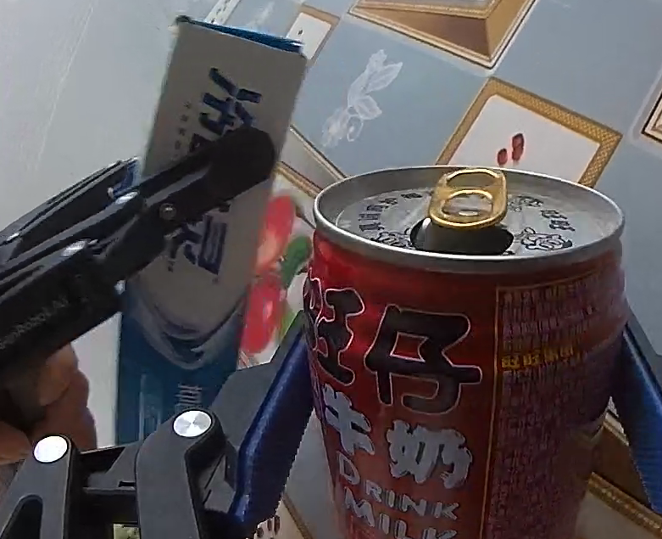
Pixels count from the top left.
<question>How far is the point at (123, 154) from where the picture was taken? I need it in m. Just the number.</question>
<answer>0.540</answer>
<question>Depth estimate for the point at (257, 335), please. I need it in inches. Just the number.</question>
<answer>11.2</answer>
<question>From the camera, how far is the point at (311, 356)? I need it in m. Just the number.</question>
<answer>0.102</answer>
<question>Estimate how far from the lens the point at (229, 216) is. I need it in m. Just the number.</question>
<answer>0.170</answer>
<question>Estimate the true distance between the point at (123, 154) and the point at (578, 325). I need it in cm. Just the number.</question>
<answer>55.1</answer>
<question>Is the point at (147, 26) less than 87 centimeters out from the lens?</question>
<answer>Yes</answer>
